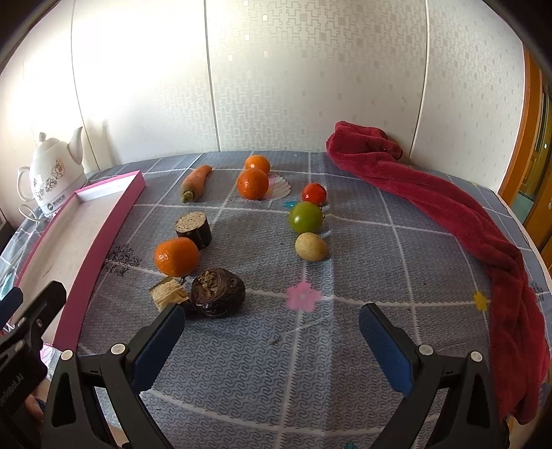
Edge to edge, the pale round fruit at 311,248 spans 3 centimetres.
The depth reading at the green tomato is 20 centimetres.
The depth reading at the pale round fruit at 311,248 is 18 centimetres.
